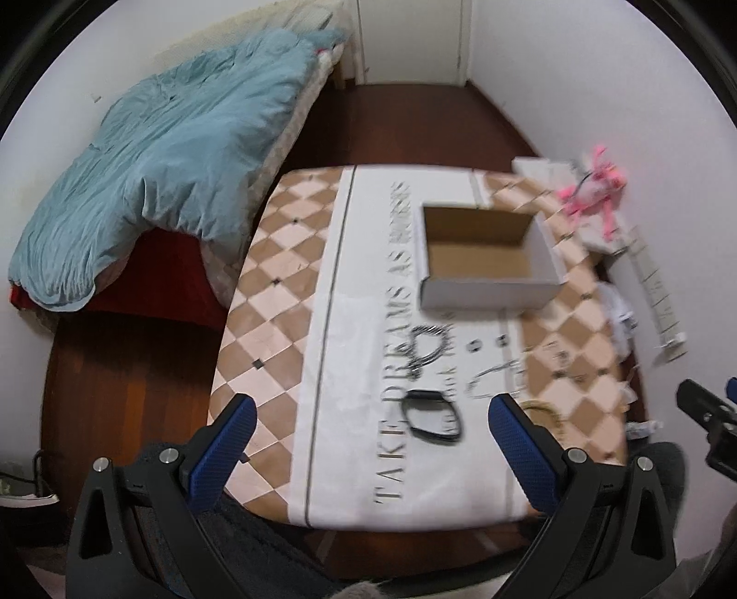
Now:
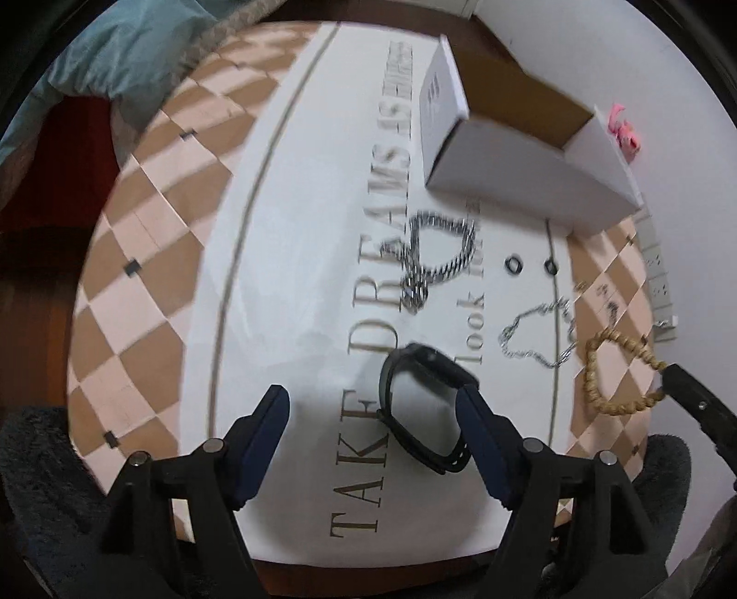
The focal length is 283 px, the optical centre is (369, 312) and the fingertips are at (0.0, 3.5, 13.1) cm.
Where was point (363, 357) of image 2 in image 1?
[389, 404]
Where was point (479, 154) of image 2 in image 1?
[442, 290]
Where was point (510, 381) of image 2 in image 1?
[475, 412]
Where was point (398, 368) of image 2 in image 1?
[408, 406]
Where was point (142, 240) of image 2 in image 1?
[262, 348]
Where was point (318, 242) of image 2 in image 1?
[364, 349]
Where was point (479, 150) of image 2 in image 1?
[441, 289]
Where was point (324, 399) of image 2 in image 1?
[371, 426]
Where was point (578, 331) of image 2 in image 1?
[529, 376]
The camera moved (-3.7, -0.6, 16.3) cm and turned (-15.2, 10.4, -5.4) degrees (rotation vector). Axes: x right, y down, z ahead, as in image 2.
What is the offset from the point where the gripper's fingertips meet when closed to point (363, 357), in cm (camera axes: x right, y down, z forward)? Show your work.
In image 1: (389, 404)
Lens distortion: too large to triangulate
Estimated depth ~ 15.4 cm
Right of the camera = (x - centre x) * depth / focal length = (363 - 369) * 15.4 / 283 = -0.3 cm
Down from the camera = (y - centre y) * depth / focal length = (357 - 312) * 15.4 / 283 = 2.4 cm
Offset = (right, down, depth) - fingertips = (-0.3, 2.4, 15.4) - (0.0, 3.5, 13.1) = (-0.3, -1.1, 2.3) cm
Between the fingers? no
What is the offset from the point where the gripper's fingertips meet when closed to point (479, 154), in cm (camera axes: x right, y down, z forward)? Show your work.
In image 1: (442, 290)
Lens distortion: too large to triangulate
Estimated depth ~ 14.6 cm
Right of the camera ~ 6.8 cm
Down from the camera ~ -9.9 cm
Offset = (right, down, depth) - fingertips = (6.8, -9.9, 14.6) - (0.0, 3.5, 13.1) = (6.8, -13.4, 1.5) cm
Between the fingers? no
